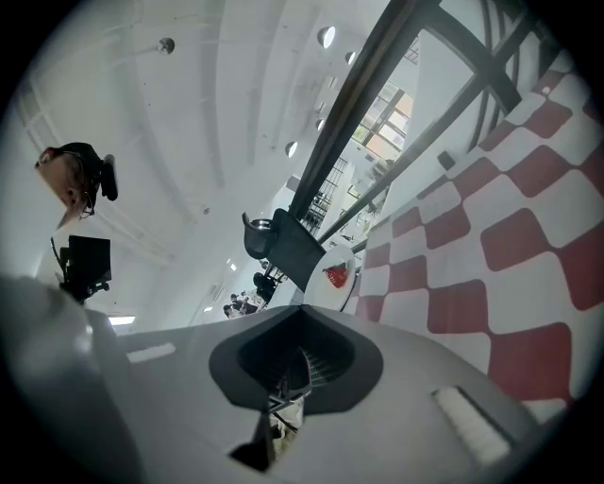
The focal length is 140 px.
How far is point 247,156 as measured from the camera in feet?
13.454

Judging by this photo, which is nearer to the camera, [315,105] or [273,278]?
[273,278]

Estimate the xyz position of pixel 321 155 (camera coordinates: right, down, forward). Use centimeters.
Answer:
(6.1, -27.1, 42.5)

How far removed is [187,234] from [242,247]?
77.41 inches

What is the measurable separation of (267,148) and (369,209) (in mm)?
4146

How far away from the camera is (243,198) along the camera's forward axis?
4.616 meters

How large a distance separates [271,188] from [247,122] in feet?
8.341

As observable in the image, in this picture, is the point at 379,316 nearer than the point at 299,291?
Yes

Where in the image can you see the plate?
(325, 284)

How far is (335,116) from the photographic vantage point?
31.1 centimetres

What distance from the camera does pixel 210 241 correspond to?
399.3cm

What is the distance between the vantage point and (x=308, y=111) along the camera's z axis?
15.024ft

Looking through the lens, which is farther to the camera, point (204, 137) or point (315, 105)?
point (315, 105)

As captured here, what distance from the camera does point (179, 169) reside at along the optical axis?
240.8cm

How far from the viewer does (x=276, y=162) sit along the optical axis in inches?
204.01

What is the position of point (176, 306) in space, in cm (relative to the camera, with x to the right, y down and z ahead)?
(-385.9, 206.5, 327.0)

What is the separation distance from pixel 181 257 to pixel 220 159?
2.931m

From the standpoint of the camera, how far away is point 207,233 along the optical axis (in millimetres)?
3826
